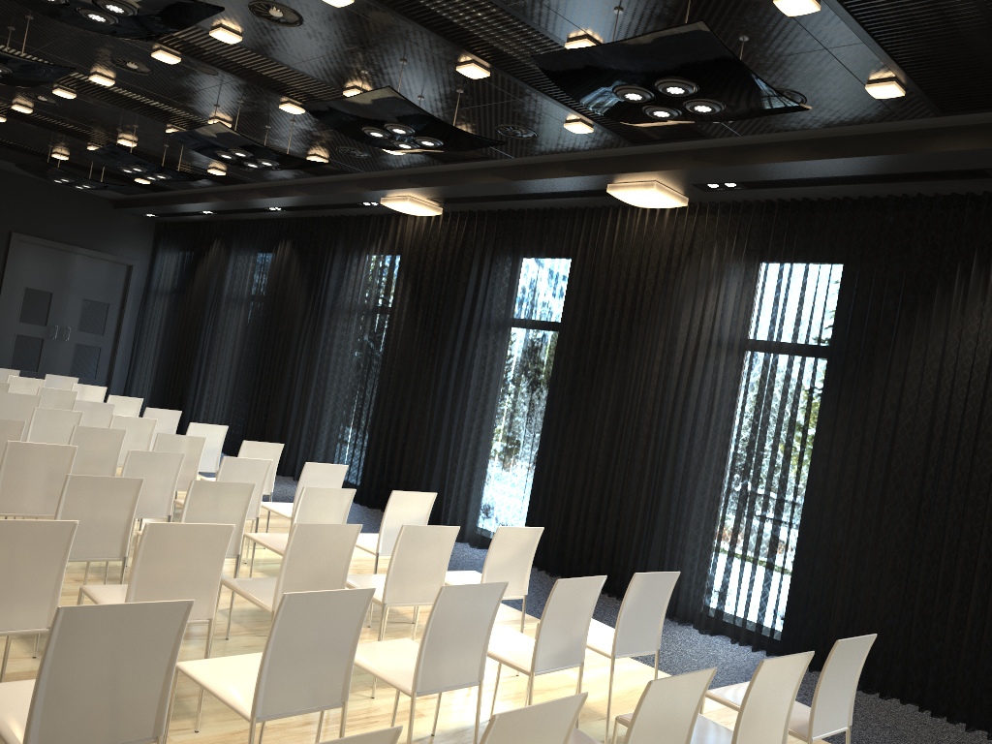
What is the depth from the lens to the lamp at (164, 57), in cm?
646.4
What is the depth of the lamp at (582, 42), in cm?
497.0
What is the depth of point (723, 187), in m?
6.84
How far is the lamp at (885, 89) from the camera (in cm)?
482.2
